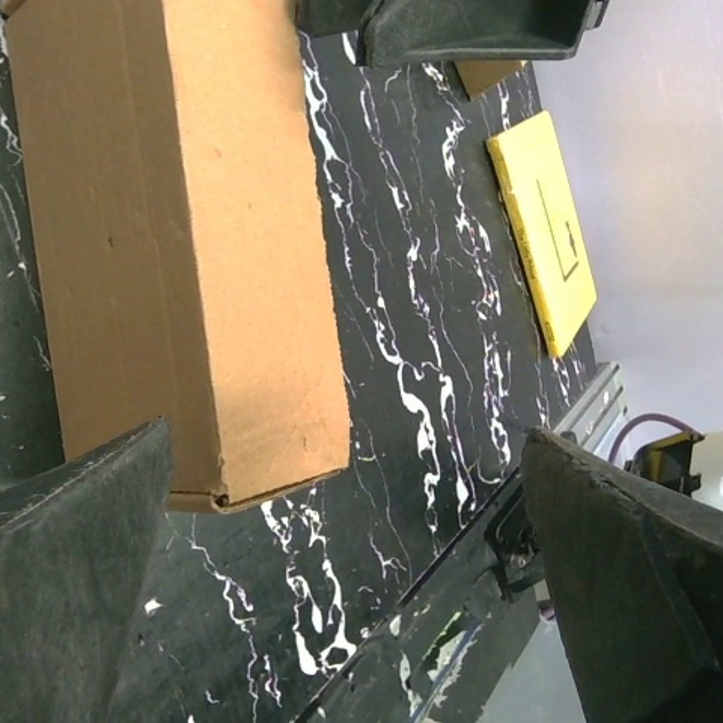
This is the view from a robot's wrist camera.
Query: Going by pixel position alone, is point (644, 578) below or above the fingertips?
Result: Point (644, 578) appears below the fingertips in the photo.
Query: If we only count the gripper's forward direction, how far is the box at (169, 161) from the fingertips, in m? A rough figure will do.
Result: Estimated 0.06 metres.
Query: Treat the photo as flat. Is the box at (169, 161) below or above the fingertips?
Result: The box at (169, 161) appears above the fingertips in the photo.
